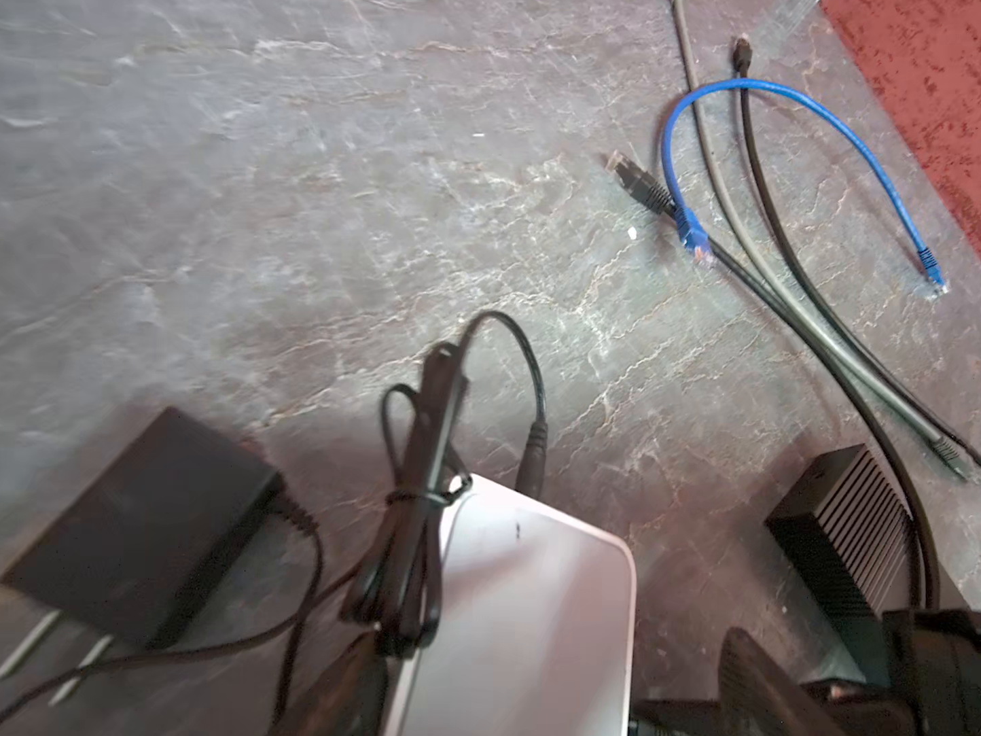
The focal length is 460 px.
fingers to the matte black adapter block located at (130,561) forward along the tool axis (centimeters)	2.5
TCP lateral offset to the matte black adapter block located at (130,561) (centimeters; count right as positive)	-10.5
